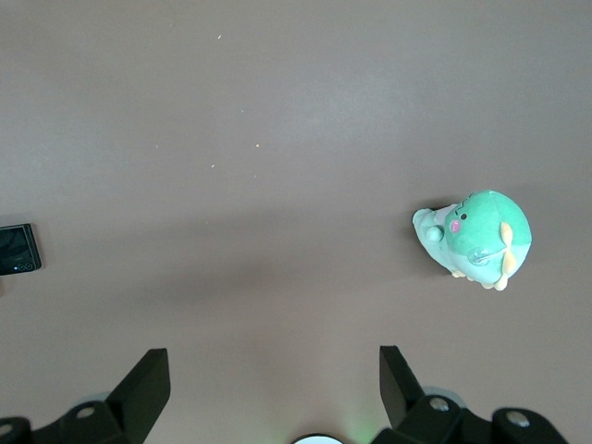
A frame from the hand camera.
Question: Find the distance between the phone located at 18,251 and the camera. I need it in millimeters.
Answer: It's roughly 614 millimeters from the lens.

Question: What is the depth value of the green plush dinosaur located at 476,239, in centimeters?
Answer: 45.2 centimeters.

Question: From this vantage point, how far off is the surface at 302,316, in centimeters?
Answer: 65.3 centimeters.

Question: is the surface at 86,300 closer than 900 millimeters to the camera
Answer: Yep

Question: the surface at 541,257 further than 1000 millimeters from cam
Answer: Nope

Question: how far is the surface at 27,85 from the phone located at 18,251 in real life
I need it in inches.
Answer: Estimated: 11.0 inches.

